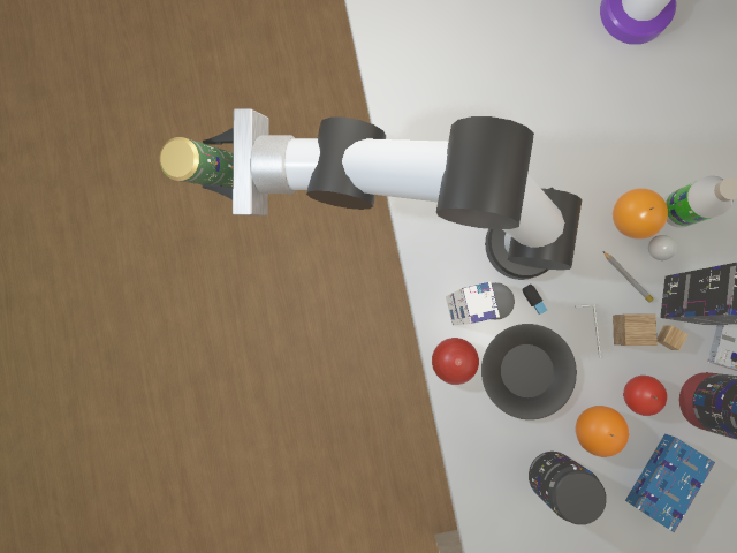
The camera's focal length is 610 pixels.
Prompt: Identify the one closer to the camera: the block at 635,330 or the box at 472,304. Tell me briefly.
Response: The box, I think.

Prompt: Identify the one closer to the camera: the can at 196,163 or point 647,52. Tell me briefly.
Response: The can at 196,163, I think.

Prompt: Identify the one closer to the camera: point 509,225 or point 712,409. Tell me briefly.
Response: Point 509,225, I think.

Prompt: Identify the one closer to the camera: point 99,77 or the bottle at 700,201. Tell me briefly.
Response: The bottle at 700,201, I think.

